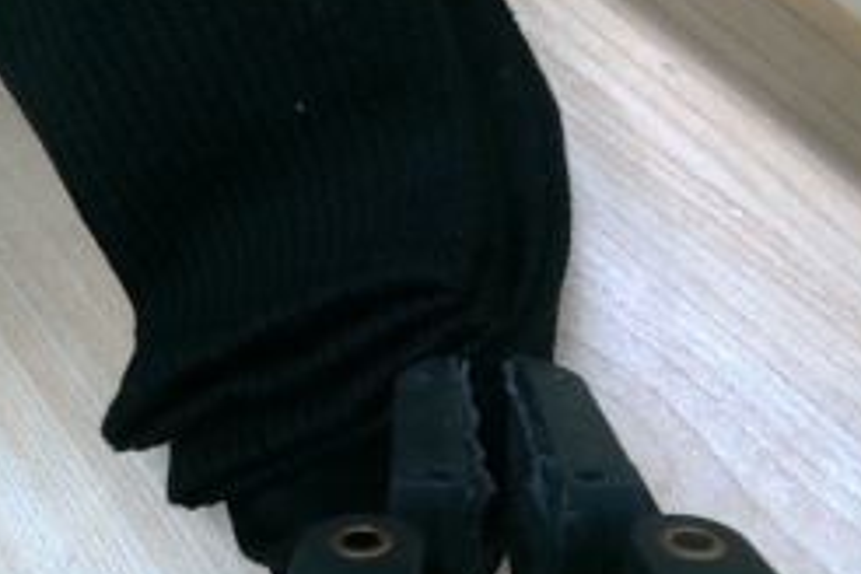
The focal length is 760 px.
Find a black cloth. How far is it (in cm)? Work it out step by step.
Position in the image: (288, 103)
Endpoints: (110, 264), (550, 103)
Span in pixels = √((550 - 110)² + (264 - 103)²) = 469 px
Actual span ≈ 7.7 cm
Distance from the camera = focal length · actual span / span in pixels = 760 · 7.7 / 469 = 12.5 cm
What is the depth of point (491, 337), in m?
0.112
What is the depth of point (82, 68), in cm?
11.0
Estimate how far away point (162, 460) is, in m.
0.155
